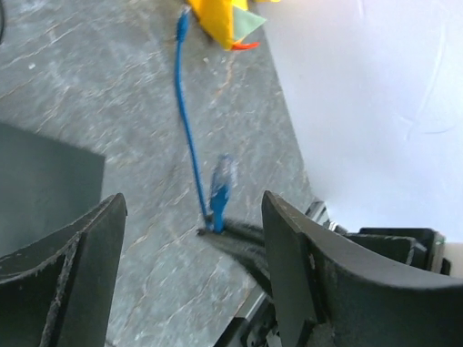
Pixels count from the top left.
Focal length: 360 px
Q1. If someone behind the camera can't find the raised plug near (219, 187), should I say check to the left or right of the switch near (19, 184)?
A1. right

Q2. Reading the image from its left edge, does the raised plug near (219, 187) come later than the switch near (19, 184)?
A2. yes

